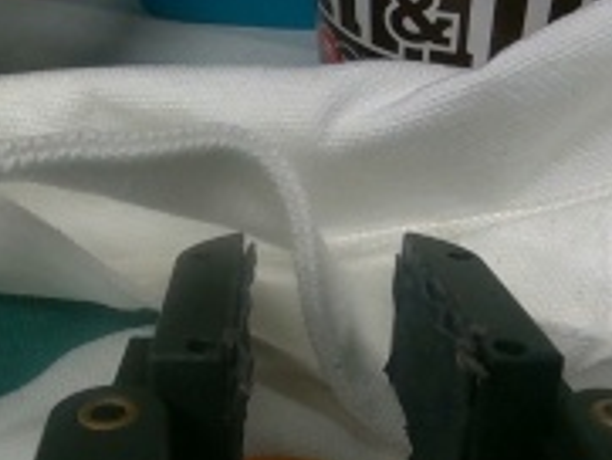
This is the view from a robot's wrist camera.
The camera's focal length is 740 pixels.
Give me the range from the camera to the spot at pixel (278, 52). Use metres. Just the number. 0.188
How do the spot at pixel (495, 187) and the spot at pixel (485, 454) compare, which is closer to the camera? spot at pixel (485, 454)
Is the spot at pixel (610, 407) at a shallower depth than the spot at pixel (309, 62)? yes
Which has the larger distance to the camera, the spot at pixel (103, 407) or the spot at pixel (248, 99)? spot at pixel (248, 99)
